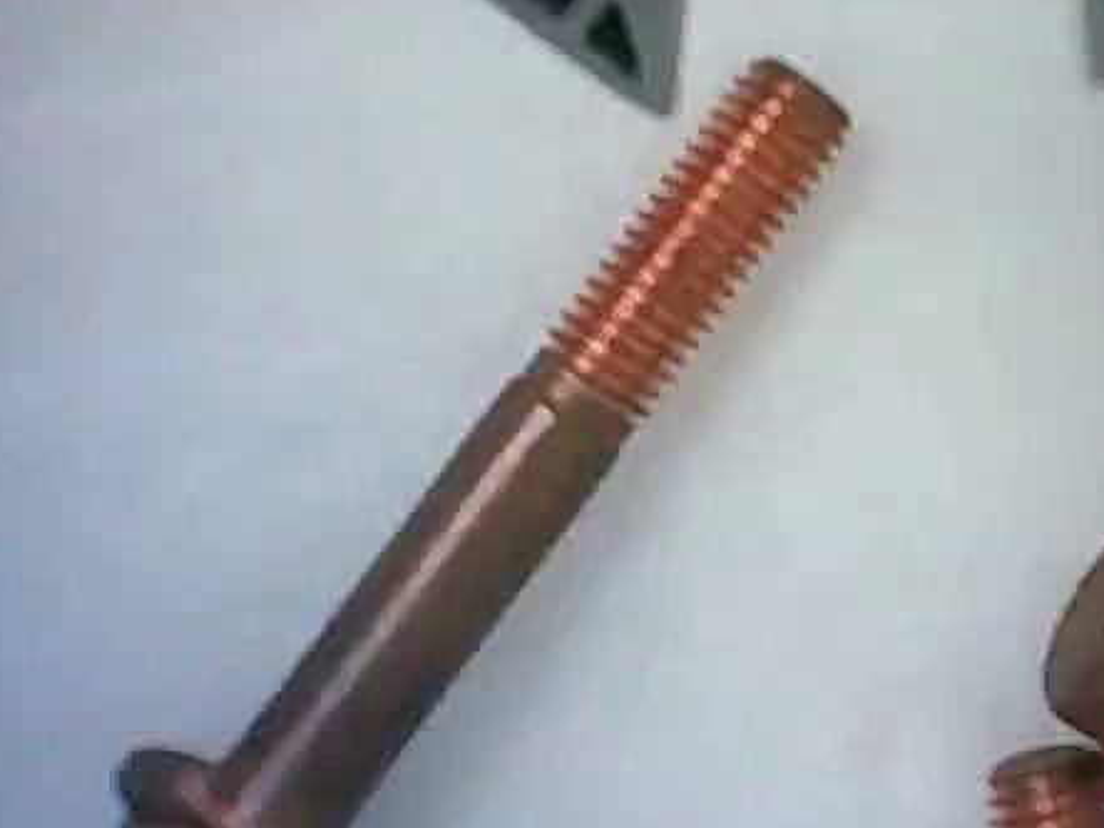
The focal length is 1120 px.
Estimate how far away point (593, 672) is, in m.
0.191
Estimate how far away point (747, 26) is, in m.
0.198
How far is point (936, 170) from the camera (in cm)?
19.3
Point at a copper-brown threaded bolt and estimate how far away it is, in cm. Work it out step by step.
Position in the image: (744, 170)
Opposite edges: (590, 383), (812, 83)
Span in pixels = √((812 − 590)² + (383 − 83)²) = 373 px
Actual span ≈ 5.6 cm
Depth = focal length × actual span / span in pixels = 1120 × 5.6 / 373 = 16.8 cm
